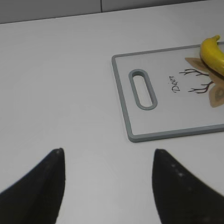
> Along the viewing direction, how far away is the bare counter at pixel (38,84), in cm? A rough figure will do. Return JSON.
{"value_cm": 47}
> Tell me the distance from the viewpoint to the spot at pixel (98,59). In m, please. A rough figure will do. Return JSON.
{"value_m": 0.52}
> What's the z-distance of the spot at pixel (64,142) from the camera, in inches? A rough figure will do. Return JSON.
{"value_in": 15}
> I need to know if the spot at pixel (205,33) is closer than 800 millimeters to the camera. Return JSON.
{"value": true}
